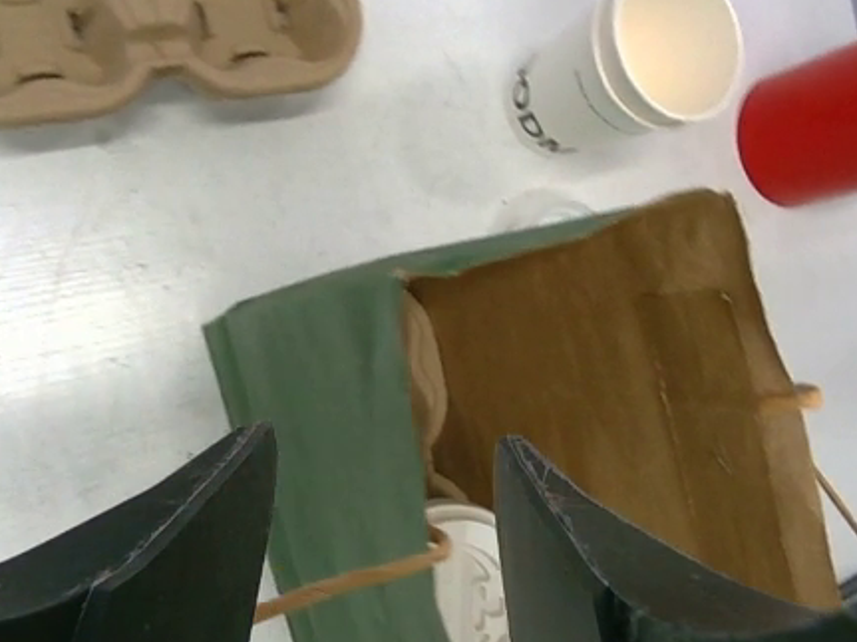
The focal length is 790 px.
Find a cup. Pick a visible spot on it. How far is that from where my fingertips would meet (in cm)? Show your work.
Where the fingertips would meet: pixel (381, 446), depth: about 14.9 cm
Cup: pixel (647, 60), depth: about 41.2 cm
Forward = object depth - fingertip depth = 41.2 - 14.9 = 26.3 cm
Right of the fingertips: about 13.2 cm
Down from the fingertips: about -17.4 cm
Distance = sqrt(forward^2 + right^2 + down^2) = sqrt(26.3^2 + 13.2^2 + (-17.4)^2) = 34.2 cm
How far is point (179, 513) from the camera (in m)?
0.098
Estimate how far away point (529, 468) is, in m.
0.118
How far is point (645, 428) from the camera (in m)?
0.300
